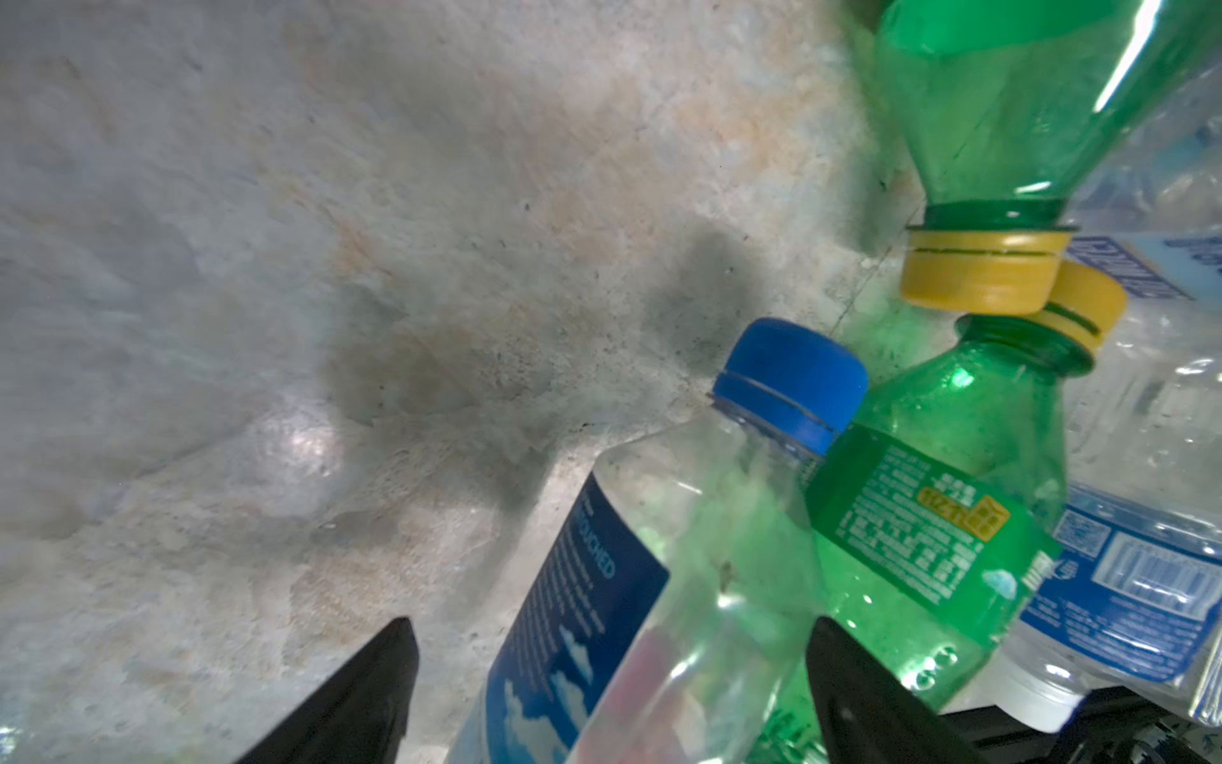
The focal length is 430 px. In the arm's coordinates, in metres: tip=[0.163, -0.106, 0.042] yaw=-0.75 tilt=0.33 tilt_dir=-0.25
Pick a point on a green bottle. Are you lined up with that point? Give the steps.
Green bottle: at (1020, 86)
Where the gripper would land: (560, 531)
Gap right in the picture ≈ 0.086 m
Gap up in the picture ≈ 0.105 m
Picture right, in the arm's axes = (cos(yaw), sin(yaw)) = (cos(-0.75), sin(-0.75)) = (0.732, -0.682)
Picture up, in the arm's axes = (-sin(yaw), cos(yaw)) = (0.682, 0.732)
Move = gap right × picture right + gap up × picture up = 0.086 × (0.732, -0.682) + 0.105 × (0.682, 0.732) = (0.135, 0.018) m
New position = tip + move = (0.163, -0.106) + (0.135, 0.018) = (0.298, -0.088) m
Length of the move = √(0.135² + 0.018²) = 0.136 m
Lined up (within 0.02 m)? 0.136 ≥ 0.02, so no
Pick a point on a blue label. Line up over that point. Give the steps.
Blue label: at (1101, 590)
Where the gripper would land: (560, 531)
Gap right in the picture ≈ 0.179 m
Gap up in the picture ≈ -0.029 m
Picture right, in the arm's axes = (cos(yaw), sin(yaw)) = (cos(-0.75), sin(-0.75)) = (0.732, -0.682)
Picture up, in the arm's axes = (-sin(yaw), cos(yaw)) = (0.682, 0.732)
Move = gap right × picture right + gap up × picture up = 0.179 × (0.732, -0.682) + (-0.029) × (0.682, 0.732) = (0.111, -0.143) m
New position = tip + move = (0.163, -0.106) + (0.111, -0.143) = (0.274, -0.249) m
Length of the move = √(0.111² + (-0.143)²) = 0.181 m
Lined up before moving (within 0.02 m)? 0.181 ≥ 0.02, so no
